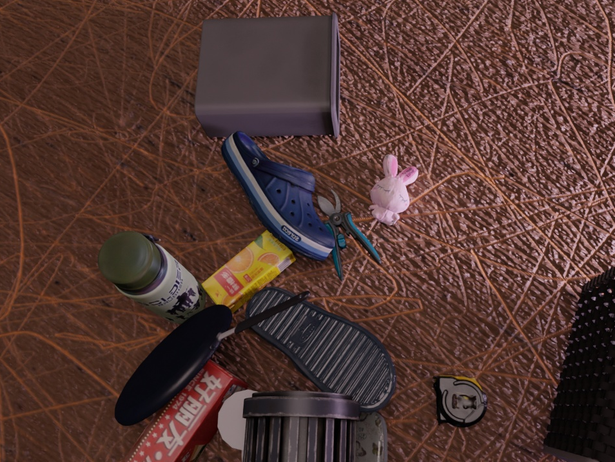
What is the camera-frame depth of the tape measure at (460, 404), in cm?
82.6
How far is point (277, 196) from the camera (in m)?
0.852
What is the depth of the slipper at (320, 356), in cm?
84.3
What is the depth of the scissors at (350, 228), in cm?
92.1
